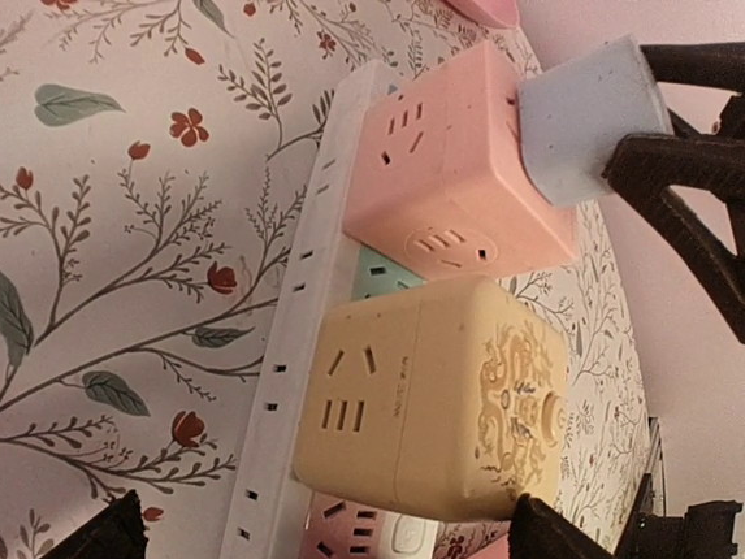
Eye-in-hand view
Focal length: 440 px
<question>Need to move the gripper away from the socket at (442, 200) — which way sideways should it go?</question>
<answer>Left</answer>
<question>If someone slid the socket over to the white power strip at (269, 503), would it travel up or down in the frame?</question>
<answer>Down</answer>
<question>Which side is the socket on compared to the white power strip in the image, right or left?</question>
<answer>Right</answer>
